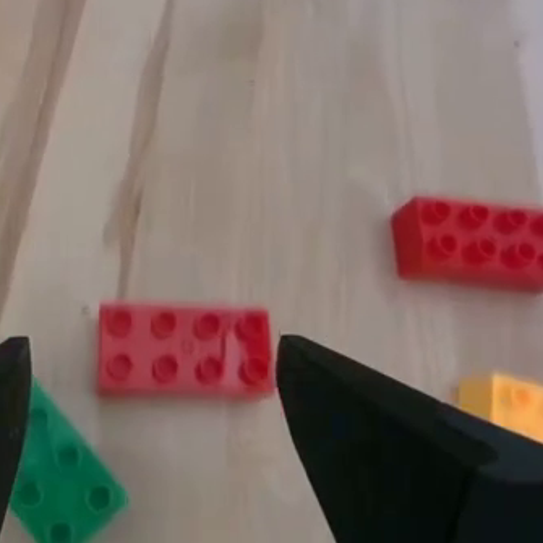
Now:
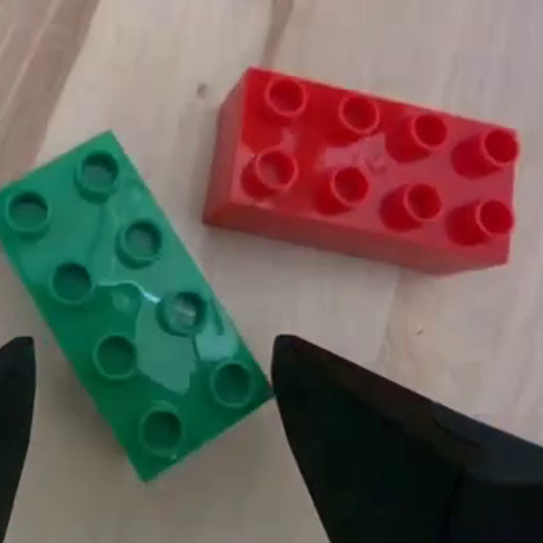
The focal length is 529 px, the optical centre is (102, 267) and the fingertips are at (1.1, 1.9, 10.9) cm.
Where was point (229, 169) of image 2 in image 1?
[99, 366]
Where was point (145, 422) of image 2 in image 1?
[50, 530]
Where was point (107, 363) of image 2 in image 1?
[26, 499]
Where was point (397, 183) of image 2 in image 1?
[199, 356]
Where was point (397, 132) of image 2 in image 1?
[192, 326]
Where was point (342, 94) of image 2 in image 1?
[156, 312]
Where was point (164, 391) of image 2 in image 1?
[59, 510]
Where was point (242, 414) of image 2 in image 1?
[109, 516]
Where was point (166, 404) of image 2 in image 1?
[61, 518]
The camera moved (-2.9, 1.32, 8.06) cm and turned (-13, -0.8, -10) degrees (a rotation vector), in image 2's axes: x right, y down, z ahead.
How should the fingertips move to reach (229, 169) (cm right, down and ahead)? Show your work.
Match in image 1: (99, 366)
Lens distortion: small
With the camera's turn undone = (99, 366) rotated by (13, 0.8, 10) degrees = (100, 244)
Shift in x = 100 - 229 = -129 px
Pixels from centre = 100 - 102 = -2 px
Depth = (focal length * move right - pixels from centre * move ahead) / shift = (529 * (-2.9) - (-2) * 8.06) / (-129) = (-1534.1 - (-16.12)) / (-129) = -1517.98 / (-129) = 11.8 cm
Right of the camera = (x - centre x) * depth / focal length = (229 - 102) * 11.8 / 529 = 2.8 cm
Down from the camera = (y - centre y) * depth / focal length = (169 - 267) * 11.8 / 529 = -2.2 cm
From the fingertips = (right, down, depth) - fingertips = (2.8, -2.2, 11.8) - (1.1, 1.9, 10.9) = (1.7, -4.1, 0.9) cm
Is that point where the fingertips would close? no
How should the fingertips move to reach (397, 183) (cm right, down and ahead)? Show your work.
Match in image 1: (199, 356)
Lens distortion: small
With the camera's turn undone = (199, 356) rotated by (13, 0.8, 10) degrees = (199, 252)
Shift in x = 199 - 397 = -198 px
Pixels from centre = 199 - 102 = 97 px
Depth = (focal length * move right - pixels from centre * move ahead) / shift = (529 * (-2.9) - 97 * 8.06) / (-198) = (-1534.1 - 781.82) / (-198) = -2315.92 / (-198) = 11.7 cm
Right of the camera = (x - centre x) * depth / focal length = (397 - 102) * 11.7 / 529 = 6.5 cm
Down from the camera = (y - centre y) * depth / focal length = (183 - 267) * 11.7 / 529 = -1.9 cm
From the fingertips = (right, down, depth) - fingertips = (6.5, -1.9, 11.7) - (1.1, 1.9, 10.9) = (5.4, -3.8, 0.8) cm
Is that point where the fingertips would close? no
